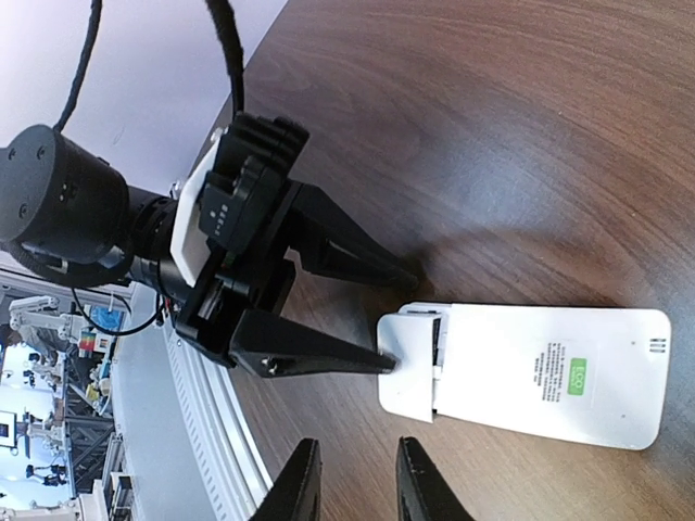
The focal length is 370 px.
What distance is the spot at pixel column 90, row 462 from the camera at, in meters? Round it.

2.32 m

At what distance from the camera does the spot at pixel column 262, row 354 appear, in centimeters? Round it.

15 cm

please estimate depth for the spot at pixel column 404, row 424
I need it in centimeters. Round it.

19 cm

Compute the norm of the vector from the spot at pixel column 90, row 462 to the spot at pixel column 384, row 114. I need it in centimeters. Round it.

365 cm

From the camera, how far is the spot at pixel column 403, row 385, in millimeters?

180 mm

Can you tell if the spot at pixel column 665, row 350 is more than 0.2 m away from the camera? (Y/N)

N

